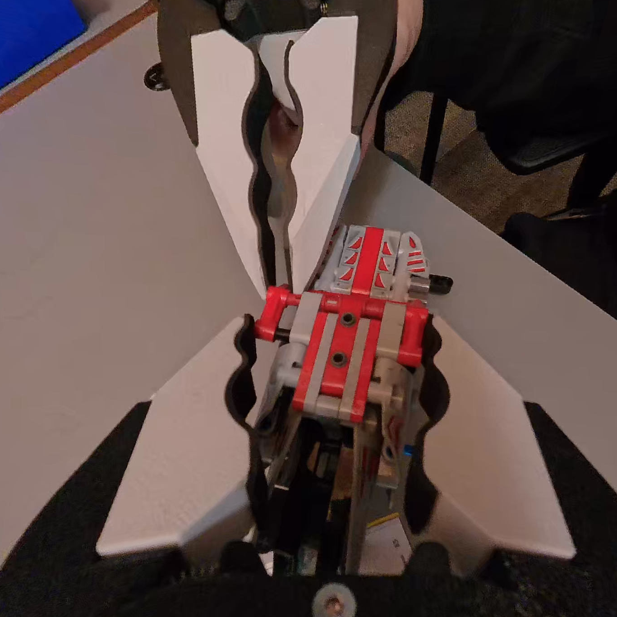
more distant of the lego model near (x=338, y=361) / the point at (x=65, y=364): point at (x=65, y=364)
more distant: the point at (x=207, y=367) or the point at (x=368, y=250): point at (x=368, y=250)
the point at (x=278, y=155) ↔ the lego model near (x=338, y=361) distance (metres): 0.149
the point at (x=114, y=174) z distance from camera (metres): 0.313
